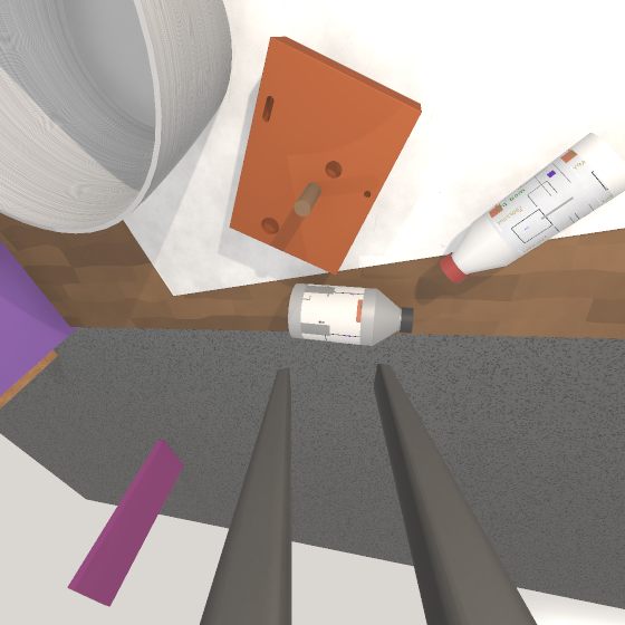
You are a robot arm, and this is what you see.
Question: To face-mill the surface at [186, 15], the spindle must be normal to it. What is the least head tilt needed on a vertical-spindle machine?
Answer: approx. 80°

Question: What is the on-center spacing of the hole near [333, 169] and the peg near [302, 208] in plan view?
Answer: approx. 26 millimeters

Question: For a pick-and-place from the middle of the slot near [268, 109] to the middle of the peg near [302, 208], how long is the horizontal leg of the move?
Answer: approx. 74 millimeters

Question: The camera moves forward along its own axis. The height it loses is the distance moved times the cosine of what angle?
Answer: approx. 41°

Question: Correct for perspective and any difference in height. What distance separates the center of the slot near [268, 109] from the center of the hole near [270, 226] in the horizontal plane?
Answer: approx. 104 millimeters

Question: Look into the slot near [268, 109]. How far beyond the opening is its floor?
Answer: approx. 10 millimeters

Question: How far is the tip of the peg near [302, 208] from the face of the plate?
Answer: approx. 44 millimeters

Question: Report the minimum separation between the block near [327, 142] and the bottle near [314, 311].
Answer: approx. 27 millimeters

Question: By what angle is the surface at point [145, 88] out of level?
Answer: approx. 0°

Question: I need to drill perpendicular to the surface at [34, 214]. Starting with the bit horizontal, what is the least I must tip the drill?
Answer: approx. 7°

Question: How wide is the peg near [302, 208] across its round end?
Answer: approx. 14 millimeters

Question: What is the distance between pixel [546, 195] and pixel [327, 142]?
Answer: approx. 181 millimeters

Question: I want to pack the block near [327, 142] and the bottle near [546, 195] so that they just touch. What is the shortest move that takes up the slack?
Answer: approx. 90 millimeters

